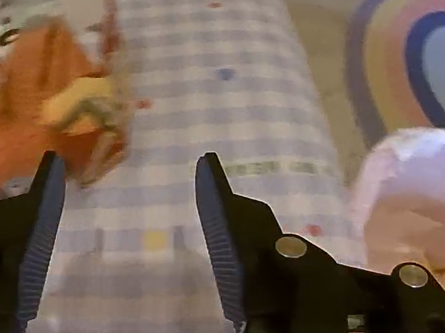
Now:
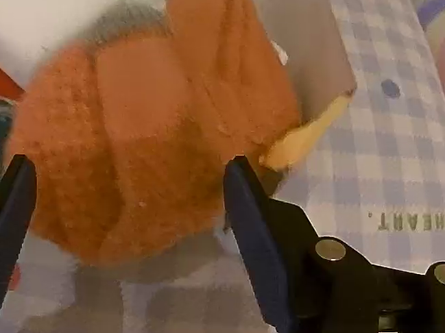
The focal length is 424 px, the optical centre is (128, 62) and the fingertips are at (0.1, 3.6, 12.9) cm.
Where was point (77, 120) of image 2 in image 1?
out of view
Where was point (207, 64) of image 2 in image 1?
[30, 81]
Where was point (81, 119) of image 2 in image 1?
out of view
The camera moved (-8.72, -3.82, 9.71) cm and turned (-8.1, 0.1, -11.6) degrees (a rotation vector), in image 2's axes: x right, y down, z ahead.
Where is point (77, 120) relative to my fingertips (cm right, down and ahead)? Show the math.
Same point in image 1: out of view, so can't triangulate
Depth ≈ 13.6 cm
Right of the camera = (x − centre x) × depth ÷ focal length = (77 − 128) × 13.6 ÷ 424 = -1.6 cm
Down from the camera = (y − centre y) × depth ÷ focal length = (120 − 62) × 13.6 ÷ 424 = 1.9 cm
Offset = (right, down, depth) − fingertips = (-1.6, 1.9, 13.6) − (0.1, 3.6, 12.9) = (-1.7, -1.7, 0.7) cm
Between the fingers? maybe
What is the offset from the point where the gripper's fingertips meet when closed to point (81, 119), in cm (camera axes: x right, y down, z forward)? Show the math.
Same point in image 1: out of view, so can't triangulate
Depth ≈ 13.6 cm
Right of the camera = (x − centre x) × depth ÷ focal length = (81 − 128) × 13.6 ÷ 424 = -1.5 cm
Down from the camera = (y − centre y) × depth ÷ focal length = (119 − 62) × 13.6 ÷ 424 = 1.8 cm
Offset = (right, down, depth) − fingertips = (-1.5, 1.8, 13.6) − (0.1, 3.6, 12.9) = (-1.6, -1.8, 0.7) cm
Between the fingers? maybe
